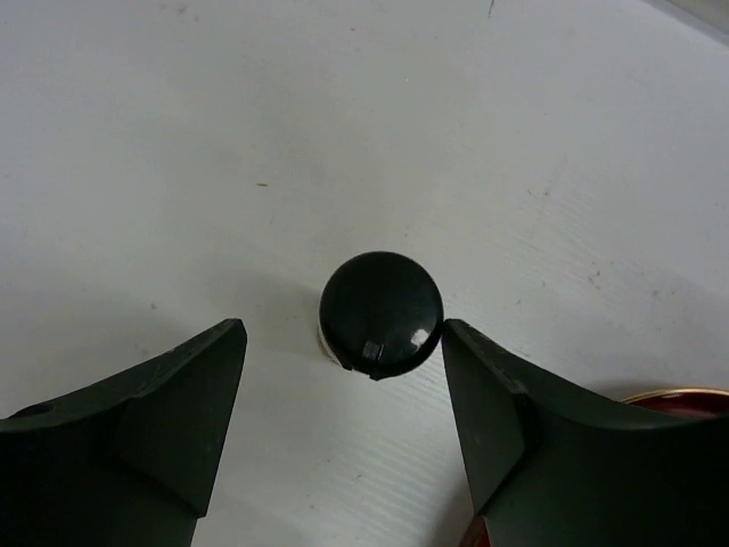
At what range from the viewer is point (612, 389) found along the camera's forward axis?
261 mm

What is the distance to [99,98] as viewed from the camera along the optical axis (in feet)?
0.81

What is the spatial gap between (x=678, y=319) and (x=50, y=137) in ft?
1.26

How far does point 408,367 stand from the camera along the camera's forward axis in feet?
0.47

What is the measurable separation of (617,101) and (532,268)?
13.5cm

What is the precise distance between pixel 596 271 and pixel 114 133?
29.4 cm

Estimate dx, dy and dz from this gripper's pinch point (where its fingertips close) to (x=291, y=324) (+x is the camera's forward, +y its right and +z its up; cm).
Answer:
(9.1, -3.1, -0.7)

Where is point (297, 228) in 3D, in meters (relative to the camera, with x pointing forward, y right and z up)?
(0.250, -0.033, 0.029)

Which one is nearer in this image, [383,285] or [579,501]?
[579,501]

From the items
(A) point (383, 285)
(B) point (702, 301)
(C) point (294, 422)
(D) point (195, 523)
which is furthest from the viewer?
(B) point (702, 301)

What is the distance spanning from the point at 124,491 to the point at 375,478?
18.1 centimetres

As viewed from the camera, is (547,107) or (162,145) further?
(547,107)

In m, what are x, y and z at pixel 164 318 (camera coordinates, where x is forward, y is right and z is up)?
(0.232, -0.101, -0.020)

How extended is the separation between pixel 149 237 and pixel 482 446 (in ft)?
0.67

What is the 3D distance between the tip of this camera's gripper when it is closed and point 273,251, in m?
0.11

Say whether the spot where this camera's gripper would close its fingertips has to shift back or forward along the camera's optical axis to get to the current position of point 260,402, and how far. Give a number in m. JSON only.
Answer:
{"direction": "forward", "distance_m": 0.083}

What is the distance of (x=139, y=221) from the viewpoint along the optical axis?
9.41 inches

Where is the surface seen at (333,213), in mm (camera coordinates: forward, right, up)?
(254, -13, 38)

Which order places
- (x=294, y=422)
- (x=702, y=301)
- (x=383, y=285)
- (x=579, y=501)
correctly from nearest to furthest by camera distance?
(x=579, y=501), (x=383, y=285), (x=294, y=422), (x=702, y=301)

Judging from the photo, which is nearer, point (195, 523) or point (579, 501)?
point (579, 501)

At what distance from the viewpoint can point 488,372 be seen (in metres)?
0.10

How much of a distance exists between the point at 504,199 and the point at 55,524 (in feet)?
0.86

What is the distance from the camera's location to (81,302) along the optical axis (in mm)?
228

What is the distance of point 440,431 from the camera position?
243mm

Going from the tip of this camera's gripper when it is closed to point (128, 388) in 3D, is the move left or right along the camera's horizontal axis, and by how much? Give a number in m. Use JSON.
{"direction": "left", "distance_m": 0.040}

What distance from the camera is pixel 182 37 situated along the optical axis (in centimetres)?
26.0

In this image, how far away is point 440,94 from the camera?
0.28 metres
